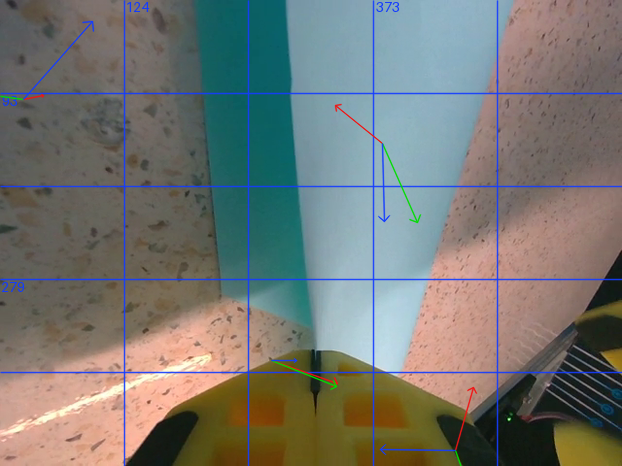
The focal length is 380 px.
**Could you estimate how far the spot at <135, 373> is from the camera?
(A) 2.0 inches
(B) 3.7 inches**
B

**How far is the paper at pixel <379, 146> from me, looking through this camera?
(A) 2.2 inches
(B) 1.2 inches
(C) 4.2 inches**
C

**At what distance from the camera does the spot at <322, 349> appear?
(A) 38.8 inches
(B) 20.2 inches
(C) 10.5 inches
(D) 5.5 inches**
D

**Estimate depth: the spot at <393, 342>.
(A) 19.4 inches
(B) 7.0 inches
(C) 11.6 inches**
B

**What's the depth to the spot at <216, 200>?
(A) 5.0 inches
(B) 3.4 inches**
B

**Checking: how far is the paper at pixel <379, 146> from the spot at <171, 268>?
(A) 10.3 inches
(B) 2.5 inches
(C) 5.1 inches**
B

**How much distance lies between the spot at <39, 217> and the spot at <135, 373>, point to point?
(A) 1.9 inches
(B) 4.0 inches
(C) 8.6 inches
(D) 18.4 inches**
A

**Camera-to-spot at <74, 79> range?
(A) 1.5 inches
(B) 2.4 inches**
B

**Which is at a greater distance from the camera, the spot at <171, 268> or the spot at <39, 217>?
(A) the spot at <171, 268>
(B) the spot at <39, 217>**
A

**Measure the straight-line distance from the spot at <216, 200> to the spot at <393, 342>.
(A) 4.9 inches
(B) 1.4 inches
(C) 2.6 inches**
A

